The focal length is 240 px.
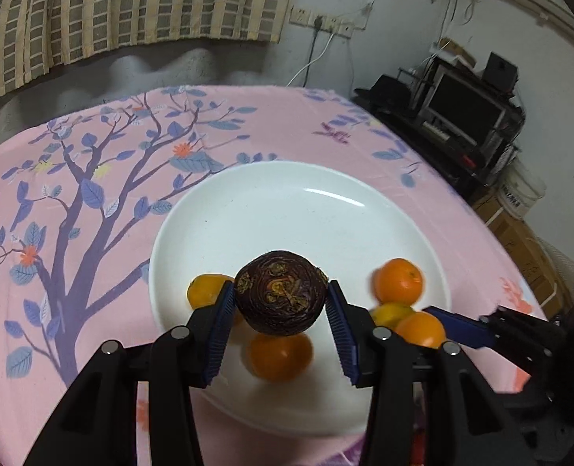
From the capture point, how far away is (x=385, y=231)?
25.5cm

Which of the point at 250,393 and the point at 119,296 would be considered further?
the point at 119,296

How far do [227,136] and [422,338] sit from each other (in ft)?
1.086

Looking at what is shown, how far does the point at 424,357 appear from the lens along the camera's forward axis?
2.68 inches

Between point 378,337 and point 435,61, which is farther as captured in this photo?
point 435,61

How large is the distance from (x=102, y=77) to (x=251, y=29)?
54.7 cm

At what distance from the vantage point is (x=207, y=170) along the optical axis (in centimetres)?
26.5

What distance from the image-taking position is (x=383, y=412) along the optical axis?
0.152 ft

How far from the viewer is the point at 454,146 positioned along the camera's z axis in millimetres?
835

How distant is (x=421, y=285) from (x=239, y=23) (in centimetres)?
83.0

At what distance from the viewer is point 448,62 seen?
830 millimetres

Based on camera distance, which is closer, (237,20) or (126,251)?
(126,251)

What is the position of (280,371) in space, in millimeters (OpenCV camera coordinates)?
(-3, 80, 124)

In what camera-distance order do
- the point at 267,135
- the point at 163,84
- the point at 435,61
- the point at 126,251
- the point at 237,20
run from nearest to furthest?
the point at 126,251, the point at 267,135, the point at 237,20, the point at 163,84, the point at 435,61

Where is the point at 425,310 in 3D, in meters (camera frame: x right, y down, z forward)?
(0.095, 0.053, 0.141)

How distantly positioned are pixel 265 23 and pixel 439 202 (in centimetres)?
77.1

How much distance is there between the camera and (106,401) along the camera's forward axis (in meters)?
0.041

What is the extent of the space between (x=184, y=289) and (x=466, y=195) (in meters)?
1.117

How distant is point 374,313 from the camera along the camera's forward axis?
0.166 m

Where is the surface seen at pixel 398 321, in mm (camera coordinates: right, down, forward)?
(79, 62, 149)

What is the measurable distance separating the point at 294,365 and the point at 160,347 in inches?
3.30

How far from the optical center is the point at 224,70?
76.5 centimetres

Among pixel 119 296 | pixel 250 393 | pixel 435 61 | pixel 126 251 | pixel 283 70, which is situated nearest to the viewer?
pixel 250 393
